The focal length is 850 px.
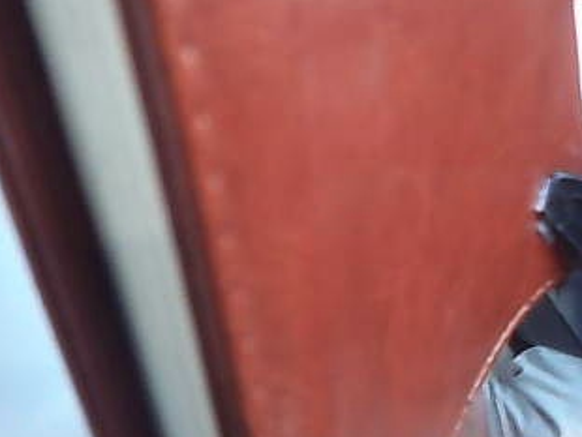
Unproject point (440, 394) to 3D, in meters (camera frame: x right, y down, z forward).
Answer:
(0.021, 0.025, 0.123)

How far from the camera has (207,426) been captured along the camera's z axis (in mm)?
75

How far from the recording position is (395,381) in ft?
0.350

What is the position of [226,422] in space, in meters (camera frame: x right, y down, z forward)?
(-0.005, 0.017, 0.075)

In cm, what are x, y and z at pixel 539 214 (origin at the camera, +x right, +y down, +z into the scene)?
(4.9, -0.1, 16.3)

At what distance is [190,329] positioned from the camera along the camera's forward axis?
0.071 meters

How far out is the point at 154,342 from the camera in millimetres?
72

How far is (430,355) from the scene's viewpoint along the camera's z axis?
0.118 m

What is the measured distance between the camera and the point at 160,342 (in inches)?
2.82

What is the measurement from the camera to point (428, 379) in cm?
11.8

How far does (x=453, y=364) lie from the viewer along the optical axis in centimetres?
12.7

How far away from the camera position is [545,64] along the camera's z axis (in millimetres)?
157
